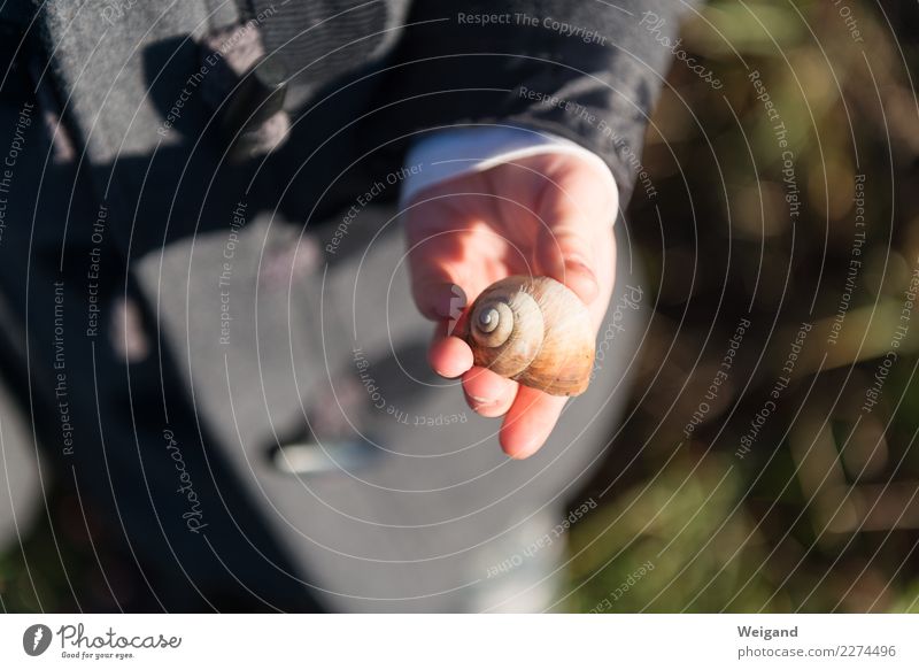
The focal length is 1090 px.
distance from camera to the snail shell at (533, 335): 31.6 cm.
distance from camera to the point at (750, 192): 38.5 cm.
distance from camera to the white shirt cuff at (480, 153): 34.0 cm.
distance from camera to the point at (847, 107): 38.7 cm.
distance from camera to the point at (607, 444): 37.5 cm.
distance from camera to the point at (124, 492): 35.1 cm.
